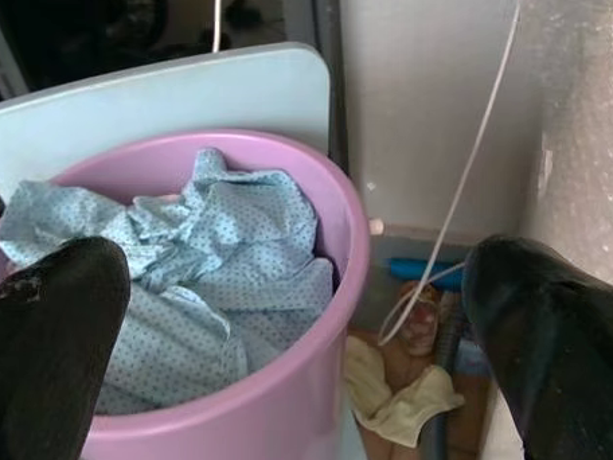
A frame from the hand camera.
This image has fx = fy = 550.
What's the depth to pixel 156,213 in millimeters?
About 479 mm.
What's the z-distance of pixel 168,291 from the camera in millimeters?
About 438 mm.
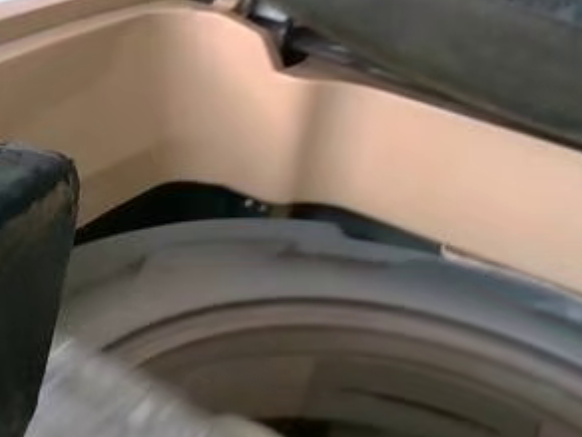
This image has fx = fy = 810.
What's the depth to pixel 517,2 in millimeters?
About 360 mm.
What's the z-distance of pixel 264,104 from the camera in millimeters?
About 410 mm.
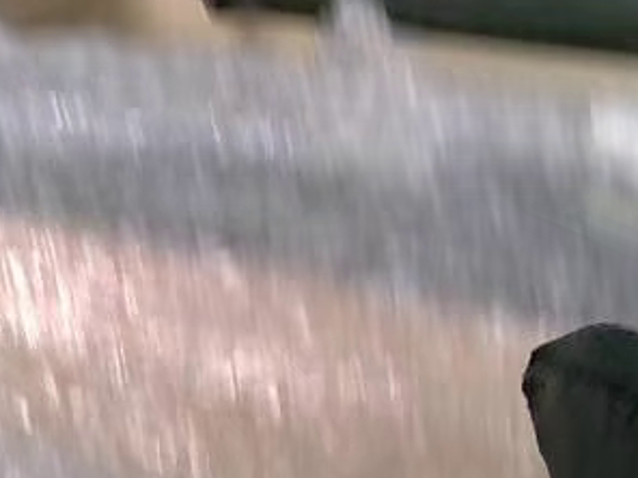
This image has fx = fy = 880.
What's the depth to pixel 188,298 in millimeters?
About 193 mm.
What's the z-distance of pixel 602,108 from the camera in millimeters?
About 230 mm.
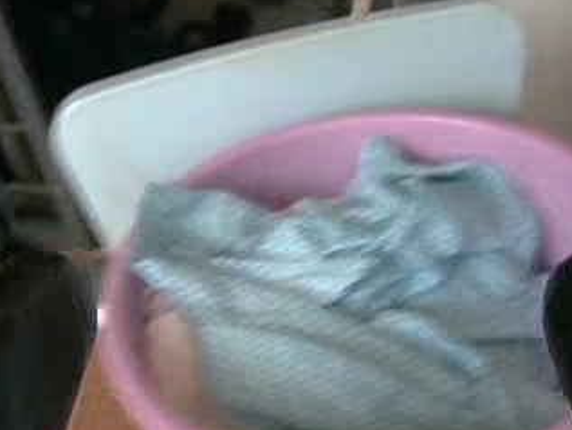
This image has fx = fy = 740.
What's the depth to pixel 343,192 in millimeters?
About 575 mm.
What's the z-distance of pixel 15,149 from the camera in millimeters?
About 1307 mm.
